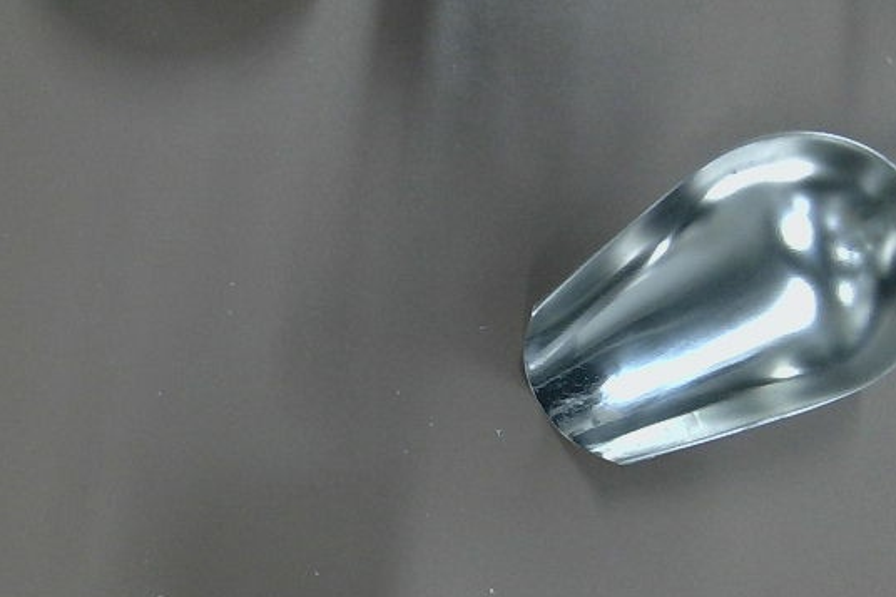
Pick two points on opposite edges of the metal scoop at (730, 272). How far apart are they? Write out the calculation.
True size ≈ 9.9 cm
Endpoints: (696, 170), (780, 421)
Size in pixels = sqrt((780 - 696)^2 + (421 - 170)^2) = 265 px
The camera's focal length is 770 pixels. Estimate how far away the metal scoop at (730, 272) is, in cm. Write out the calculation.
Depth = focal length * true size / size in pixels = 770 * 9.9 / 265 = 28.8 cm
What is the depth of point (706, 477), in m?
0.309
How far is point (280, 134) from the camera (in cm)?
32.7
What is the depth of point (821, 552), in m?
0.305
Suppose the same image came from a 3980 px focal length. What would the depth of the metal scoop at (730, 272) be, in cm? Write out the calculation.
Depth = focal length * true size / size in pixels = 3980 * 9.9 / 265 = 148.7 cm
